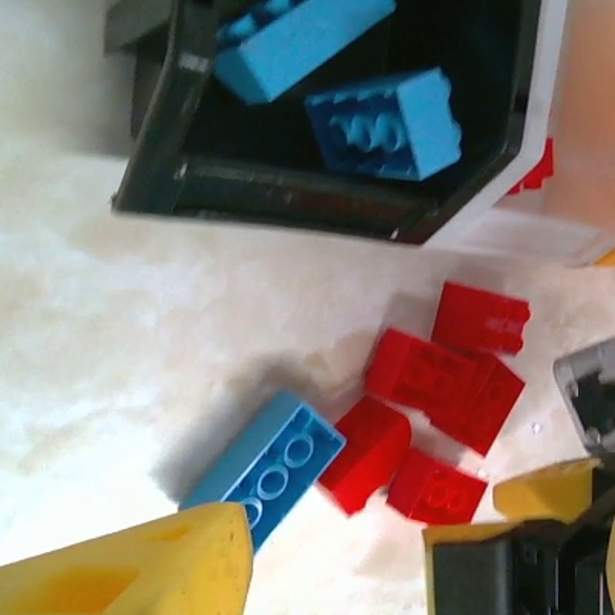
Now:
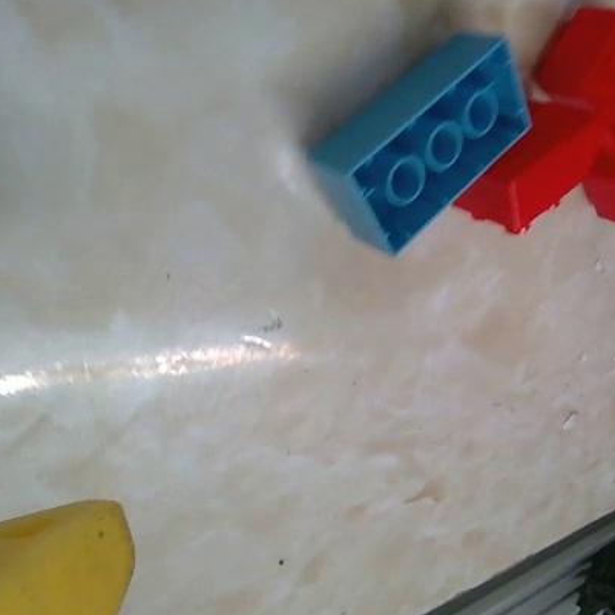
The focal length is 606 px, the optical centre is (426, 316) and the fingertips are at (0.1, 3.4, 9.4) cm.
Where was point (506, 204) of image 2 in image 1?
[335, 502]
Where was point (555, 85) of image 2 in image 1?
[377, 387]
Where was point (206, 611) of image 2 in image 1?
out of view
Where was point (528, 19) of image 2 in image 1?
[347, 347]
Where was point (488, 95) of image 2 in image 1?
[303, 437]
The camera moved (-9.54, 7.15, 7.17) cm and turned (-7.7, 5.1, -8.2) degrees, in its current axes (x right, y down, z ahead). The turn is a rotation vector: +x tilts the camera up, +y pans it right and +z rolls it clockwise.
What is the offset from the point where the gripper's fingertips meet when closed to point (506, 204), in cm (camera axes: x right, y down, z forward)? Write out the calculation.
In image 1: (335, 502)
Lens distortion: small
Corrected for the turn = (335, 502) rotated by (7.7, -5.1, 8.2) degrees = (263, 400)
Disparity in x = 263 - 506 = -243 px
Pixels from centre = 263 - 426 = -163 px
Depth = (focal length * move right - pixels from centre * move ahead) / disparity = (606 * (-9.54) - (-163) * 7.17) / (-243) = (-5781.24 - (-1168.71)) / (-243) = -4612.53 / (-243) = 19.0 cm
Right of the camera = (x - centre x) * depth / focal length = (506 - 426) * 19.0 / 606 = 2.5 cm
Down from the camera = (y - centre y) * depth / focal length = (204 - 316) * 19.0 / 606 = -3.5 cm
Offset = (right, down, depth) - fingertips = (2.5, -3.5, 19.0) - (0.1, 3.4, 9.4) = (2.4, -6.9, 9.6) cm
Would closing now pinch that exact spot? no
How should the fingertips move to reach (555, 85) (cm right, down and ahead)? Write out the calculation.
In image 1: (377, 387)
Lens distortion: small
Corrected for the turn = (377, 387) rotated by (7.7, -5.1, 8.2) degrees = (319, 294)
Disparity in x = 319 - 555 = -236 px
Pixels from centre = 319 - 426 = -107 px
Depth = (focal length * move right - pixels from centre * move ahead) / disparity = (606 * (-9.54) - (-107) * 7.17) / (-236) = (-5781.24 - (-767.19)) / (-236) = -5014.05 / (-236) = 21.2 cm
Right of the camera = (x - centre x) * depth / focal length = (555 - 426) * 21.2 / 606 = 4.5 cm
Down from the camera = (y - centre y) * depth / focal length = (85 - 316) * 21.2 / 606 = -8.1 cm
Offset = (right, down, depth) - fingertips = (4.5, -8.1, 21.2) - (0.1, 3.4, 9.4) = (4.4, -11.5, 11.8) cm
Would closing now pinch that exact spot? no
